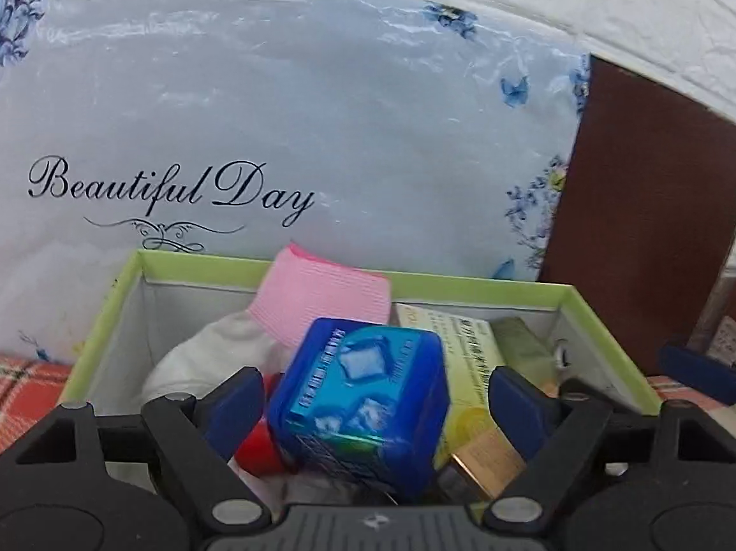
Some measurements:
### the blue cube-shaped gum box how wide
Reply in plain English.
From the image, the width of the blue cube-shaped gum box is estimated at 6.6 centimetres.

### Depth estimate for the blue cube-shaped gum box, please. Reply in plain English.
The depth of the blue cube-shaped gum box is 16.0 centimetres.

